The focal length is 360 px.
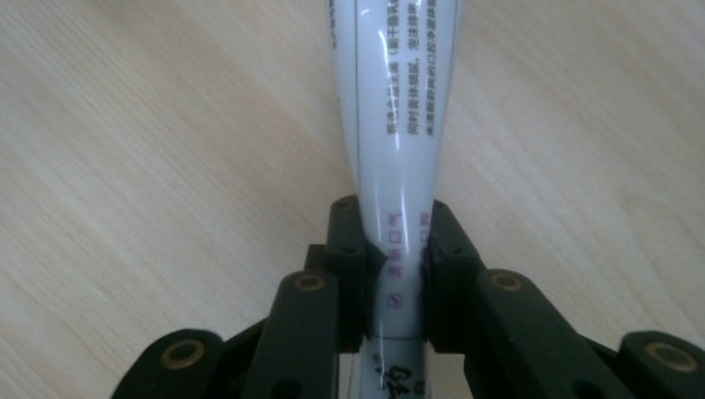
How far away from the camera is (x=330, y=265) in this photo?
0.075 meters

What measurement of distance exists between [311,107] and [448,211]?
0.218ft

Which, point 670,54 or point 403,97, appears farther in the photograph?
point 670,54

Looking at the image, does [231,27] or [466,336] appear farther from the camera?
[231,27]

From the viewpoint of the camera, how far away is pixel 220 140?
0.436 ft

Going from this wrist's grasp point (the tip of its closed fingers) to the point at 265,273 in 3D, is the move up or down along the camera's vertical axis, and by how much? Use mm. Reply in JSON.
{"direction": "down", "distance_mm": 21}

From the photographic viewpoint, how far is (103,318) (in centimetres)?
14.1

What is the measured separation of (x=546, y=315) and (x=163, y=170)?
0.429ft

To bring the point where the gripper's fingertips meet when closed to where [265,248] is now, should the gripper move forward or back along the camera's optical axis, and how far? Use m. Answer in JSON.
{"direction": "forward", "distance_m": 0.023}

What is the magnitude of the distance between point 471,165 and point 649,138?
6.2 cm

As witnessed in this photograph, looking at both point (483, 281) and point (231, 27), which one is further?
point (231, 27)

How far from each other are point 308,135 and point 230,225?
0.045 meters

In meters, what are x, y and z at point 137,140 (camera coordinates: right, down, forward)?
(-0.080, -0.022, 0.134)

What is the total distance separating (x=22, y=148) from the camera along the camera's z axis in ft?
0.449

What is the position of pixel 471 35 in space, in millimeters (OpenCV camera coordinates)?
(42, -57, 125)

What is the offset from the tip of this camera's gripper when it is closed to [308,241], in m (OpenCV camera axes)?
(-0.025, 0.009, 0.022)

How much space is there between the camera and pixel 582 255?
0.130 m

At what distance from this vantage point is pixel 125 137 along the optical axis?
13.4cm

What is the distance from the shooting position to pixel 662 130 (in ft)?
0.410

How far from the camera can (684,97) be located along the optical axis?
124mm

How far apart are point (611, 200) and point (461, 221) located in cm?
5.3

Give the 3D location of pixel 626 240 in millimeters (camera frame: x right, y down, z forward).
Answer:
(98, 15, 129)

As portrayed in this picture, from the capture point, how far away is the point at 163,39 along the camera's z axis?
0.430 feet

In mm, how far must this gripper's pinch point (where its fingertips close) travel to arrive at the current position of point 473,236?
40

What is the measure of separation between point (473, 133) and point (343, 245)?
75mm
